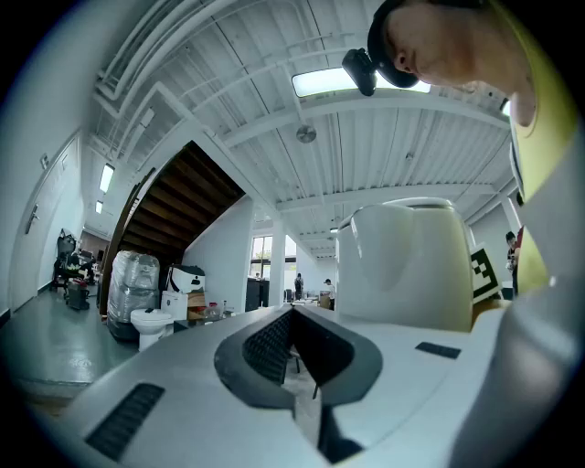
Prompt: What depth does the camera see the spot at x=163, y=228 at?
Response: ~6.5 feet

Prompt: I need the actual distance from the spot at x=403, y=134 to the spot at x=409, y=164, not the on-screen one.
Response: ~2.2 feet

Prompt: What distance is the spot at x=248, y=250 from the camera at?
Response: ~7.2 feet

